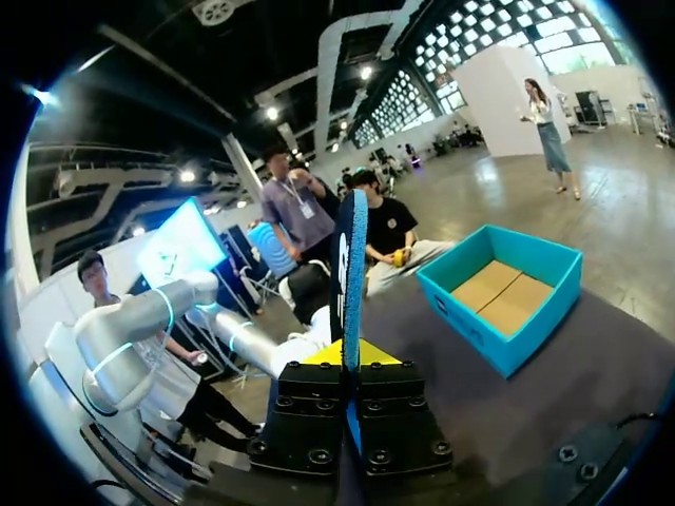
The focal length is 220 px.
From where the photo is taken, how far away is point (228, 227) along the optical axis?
16.022 ft

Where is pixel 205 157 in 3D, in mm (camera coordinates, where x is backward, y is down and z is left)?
(-4880, -2936, 4246)

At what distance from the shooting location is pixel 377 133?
6.576 meters

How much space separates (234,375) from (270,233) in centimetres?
199.8

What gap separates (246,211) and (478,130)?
7.235 metres

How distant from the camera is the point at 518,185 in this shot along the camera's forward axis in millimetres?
2815

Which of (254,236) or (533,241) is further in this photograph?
(254,236)

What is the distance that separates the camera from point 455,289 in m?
0.665

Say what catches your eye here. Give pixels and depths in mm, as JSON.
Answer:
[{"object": "insole", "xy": [352, 264], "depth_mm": 93}]

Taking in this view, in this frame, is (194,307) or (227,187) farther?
(227,187)

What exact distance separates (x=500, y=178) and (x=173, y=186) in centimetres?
761.9

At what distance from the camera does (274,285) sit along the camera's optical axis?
4.124 meters

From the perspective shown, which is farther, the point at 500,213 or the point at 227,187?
the point at 227,187

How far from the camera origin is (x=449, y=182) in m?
4.498

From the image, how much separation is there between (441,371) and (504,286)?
0.317 meters

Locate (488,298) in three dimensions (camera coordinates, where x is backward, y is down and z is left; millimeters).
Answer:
(-543, 114, -391)

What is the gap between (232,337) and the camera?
497 mm

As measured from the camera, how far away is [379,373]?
3.29 inches
